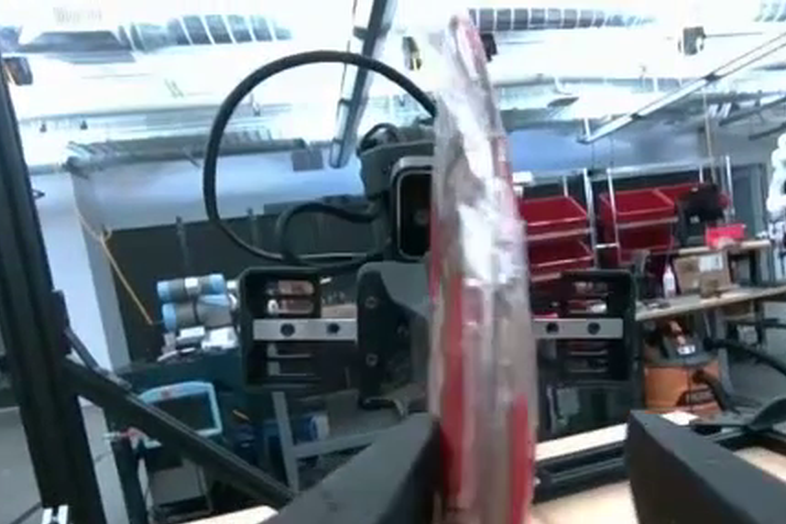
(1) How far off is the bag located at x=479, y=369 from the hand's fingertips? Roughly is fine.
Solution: About 0.02m
